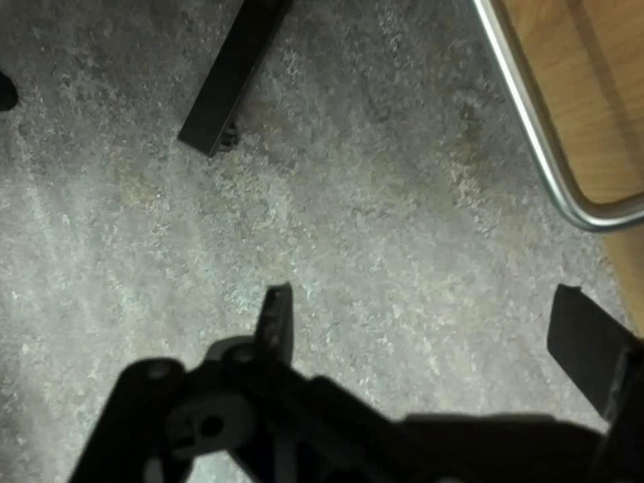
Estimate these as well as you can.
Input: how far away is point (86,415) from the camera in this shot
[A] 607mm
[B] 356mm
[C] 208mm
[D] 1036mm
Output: [D] 1036mm
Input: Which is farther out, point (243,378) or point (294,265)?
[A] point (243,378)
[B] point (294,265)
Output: [B] point (294,265)
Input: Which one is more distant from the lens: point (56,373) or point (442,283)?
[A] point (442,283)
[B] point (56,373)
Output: [B] point (56,373)
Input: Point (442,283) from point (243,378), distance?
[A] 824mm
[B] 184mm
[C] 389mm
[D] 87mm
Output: [A] 824mm
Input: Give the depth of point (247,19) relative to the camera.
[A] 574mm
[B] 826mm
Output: [B] 826mm
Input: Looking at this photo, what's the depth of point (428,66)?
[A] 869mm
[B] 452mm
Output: [A] 869mm
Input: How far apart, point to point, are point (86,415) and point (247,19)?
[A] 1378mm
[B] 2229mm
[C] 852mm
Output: [C] 852mm
